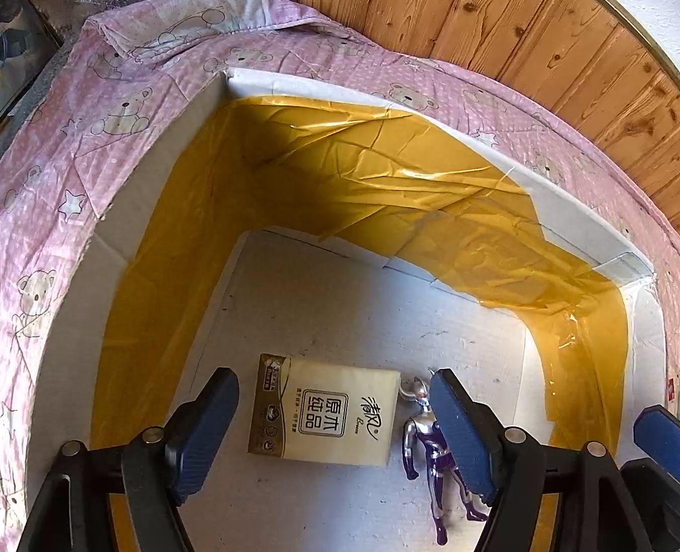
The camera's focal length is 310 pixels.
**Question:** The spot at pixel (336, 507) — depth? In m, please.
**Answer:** Depth: 0.146 m.

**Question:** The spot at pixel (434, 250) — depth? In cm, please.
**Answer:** 16.6 cm, roughly.

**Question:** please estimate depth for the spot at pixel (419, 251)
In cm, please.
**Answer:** It's roughly 17.3 cm from the lens.

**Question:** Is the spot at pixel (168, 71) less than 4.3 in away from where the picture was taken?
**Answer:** no

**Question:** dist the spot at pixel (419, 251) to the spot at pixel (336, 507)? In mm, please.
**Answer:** Approximately 160 mm.

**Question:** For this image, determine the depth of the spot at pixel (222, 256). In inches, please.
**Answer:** I'd say 6.3 in.

